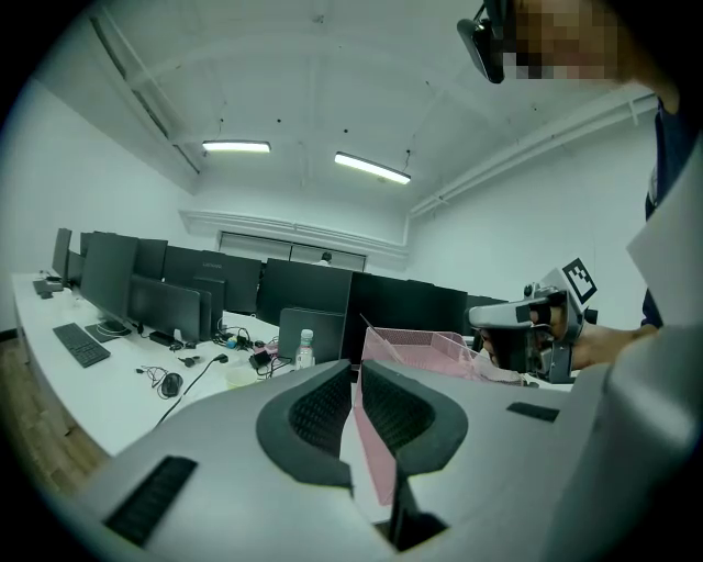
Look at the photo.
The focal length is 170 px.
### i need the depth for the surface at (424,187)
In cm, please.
Around 301.7 cm

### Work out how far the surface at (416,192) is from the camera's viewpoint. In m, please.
Around 3.254 m

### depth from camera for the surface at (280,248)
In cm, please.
Around 345.8 cm

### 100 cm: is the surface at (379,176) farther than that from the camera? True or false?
True

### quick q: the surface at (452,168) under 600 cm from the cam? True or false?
True

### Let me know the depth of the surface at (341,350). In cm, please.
Around 50.6 cm

